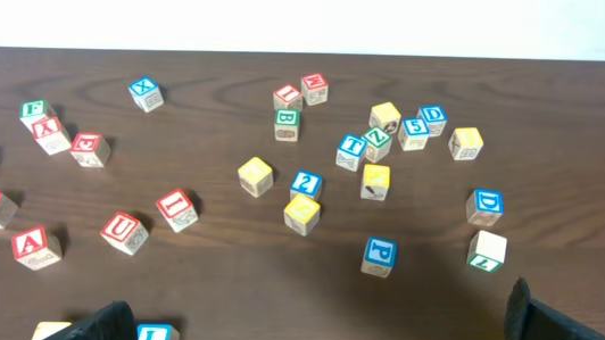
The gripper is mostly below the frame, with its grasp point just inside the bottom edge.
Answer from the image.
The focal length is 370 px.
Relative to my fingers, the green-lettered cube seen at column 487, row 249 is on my right.
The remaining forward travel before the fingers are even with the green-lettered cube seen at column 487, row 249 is 264 millimeters.
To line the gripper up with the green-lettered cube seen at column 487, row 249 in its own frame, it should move 178 millimeters to the right and 136 millimeters down.
